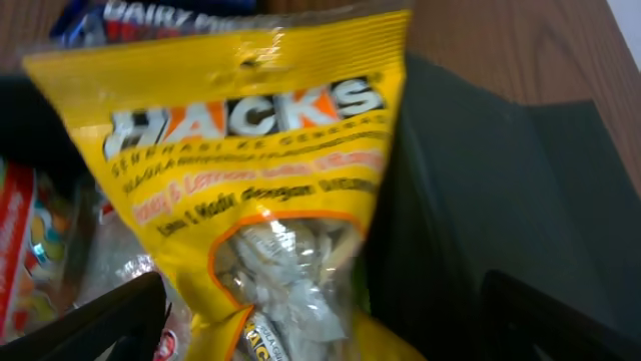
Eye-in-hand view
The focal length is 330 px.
Operator: hand lined up w/ the yellow packet at x=251, y=131 to within 30 millimetres? Yes or no?
Robot: no
Operator: remaining end effector advance to the yellow packet at x=251, y=131?
Robot: ~26 millimetres
